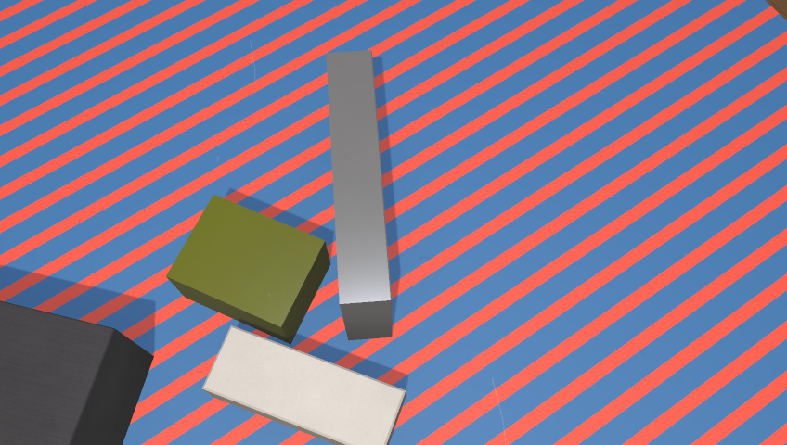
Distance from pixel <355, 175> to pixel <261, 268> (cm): 6.1
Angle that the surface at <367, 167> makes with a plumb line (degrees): 90
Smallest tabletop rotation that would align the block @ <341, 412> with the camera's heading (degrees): 70
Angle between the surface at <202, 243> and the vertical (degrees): 90
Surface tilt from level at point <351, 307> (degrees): 89
